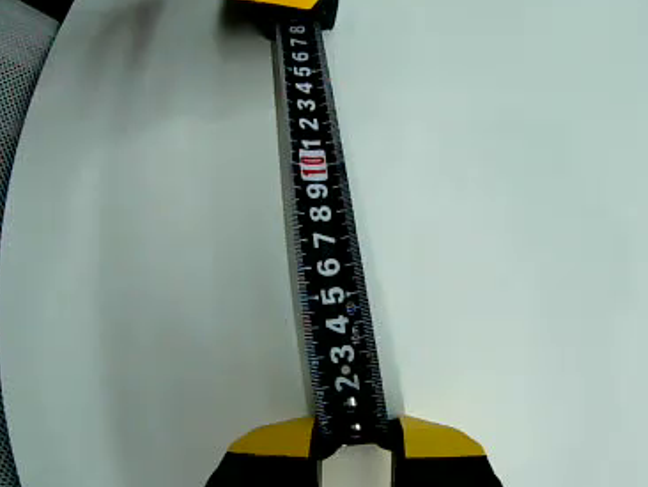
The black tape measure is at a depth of 11.5 centimetres.
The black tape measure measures 2.2 centimetres across.
